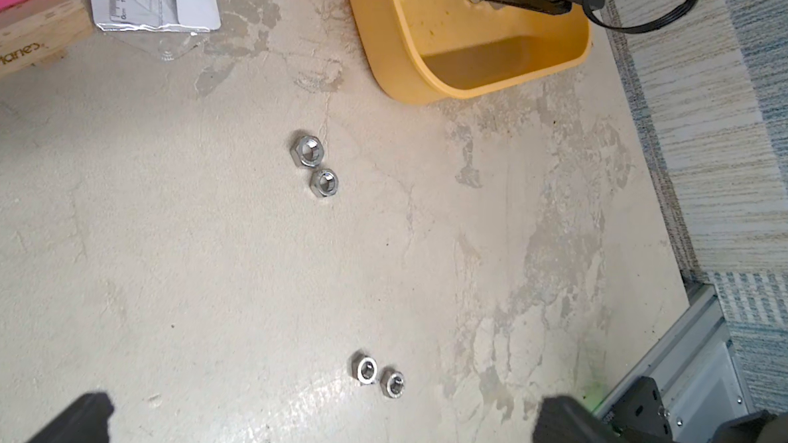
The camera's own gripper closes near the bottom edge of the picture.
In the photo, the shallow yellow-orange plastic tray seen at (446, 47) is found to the right of the gripper.
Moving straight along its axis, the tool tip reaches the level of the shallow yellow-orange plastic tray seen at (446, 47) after 35.0 cm.
